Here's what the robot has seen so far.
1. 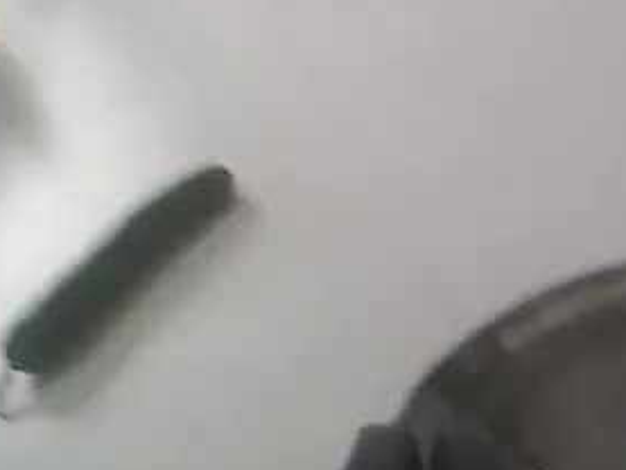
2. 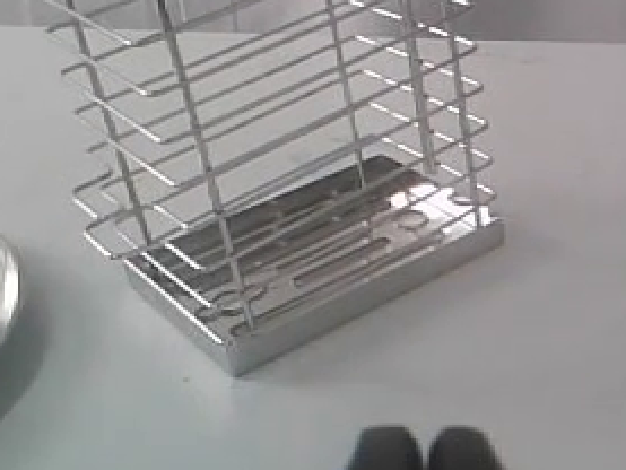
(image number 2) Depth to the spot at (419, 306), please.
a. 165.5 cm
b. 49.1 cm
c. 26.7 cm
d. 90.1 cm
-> b.
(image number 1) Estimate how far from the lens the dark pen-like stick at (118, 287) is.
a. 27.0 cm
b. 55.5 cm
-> b.
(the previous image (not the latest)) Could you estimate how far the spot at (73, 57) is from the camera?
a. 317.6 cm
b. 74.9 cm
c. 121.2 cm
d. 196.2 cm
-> b.
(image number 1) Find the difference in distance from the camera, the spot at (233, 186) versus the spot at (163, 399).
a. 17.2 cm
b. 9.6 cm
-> b.
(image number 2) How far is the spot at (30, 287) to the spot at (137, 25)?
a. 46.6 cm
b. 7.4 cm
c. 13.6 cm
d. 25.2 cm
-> a.
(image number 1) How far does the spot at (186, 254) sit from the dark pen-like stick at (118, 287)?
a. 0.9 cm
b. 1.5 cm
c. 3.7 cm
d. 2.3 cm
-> c.
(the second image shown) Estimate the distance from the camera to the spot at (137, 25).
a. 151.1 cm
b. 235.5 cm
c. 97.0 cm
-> c.
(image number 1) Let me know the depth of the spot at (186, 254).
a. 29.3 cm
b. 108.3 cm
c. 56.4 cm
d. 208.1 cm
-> c.
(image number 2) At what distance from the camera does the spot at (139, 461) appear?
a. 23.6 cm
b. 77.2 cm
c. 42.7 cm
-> c.
